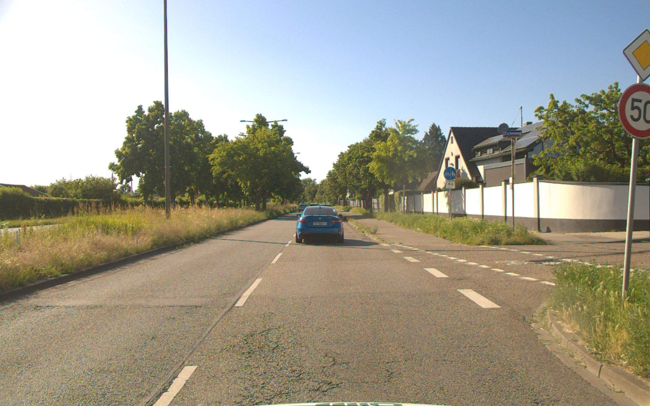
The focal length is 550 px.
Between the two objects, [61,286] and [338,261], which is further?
[338,261]

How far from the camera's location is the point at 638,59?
6.10 m

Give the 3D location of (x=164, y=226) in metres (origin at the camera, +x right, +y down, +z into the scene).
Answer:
(-6.02, 0.94, 19.83)

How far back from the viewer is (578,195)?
20.1 meters

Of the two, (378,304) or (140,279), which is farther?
(140,279)

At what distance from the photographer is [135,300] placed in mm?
8469

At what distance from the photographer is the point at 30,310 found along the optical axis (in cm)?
780

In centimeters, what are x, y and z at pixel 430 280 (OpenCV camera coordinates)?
(189, 146, 1031)

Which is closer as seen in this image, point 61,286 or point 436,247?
point 61,286

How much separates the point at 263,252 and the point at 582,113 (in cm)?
1475

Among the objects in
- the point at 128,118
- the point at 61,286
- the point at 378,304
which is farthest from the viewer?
the point at 128,118

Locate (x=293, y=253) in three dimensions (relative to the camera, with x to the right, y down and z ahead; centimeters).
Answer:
(-115, 158, 1690)

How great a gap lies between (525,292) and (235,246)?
13048 millimetres

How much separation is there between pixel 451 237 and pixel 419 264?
8281mm

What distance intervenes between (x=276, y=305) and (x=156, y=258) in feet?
27.3

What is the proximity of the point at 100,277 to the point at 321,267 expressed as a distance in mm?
4745

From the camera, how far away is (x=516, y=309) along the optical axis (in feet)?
24.5

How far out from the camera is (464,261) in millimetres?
13370

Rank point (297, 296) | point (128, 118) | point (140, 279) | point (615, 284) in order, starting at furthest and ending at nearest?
point (128, 118), point (140, 279), point (297, 296), point (615, 284)

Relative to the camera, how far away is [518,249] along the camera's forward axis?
15.5m

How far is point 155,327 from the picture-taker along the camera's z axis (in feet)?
21.8

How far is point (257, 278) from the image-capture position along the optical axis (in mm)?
11025

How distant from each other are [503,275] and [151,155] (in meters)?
67.3
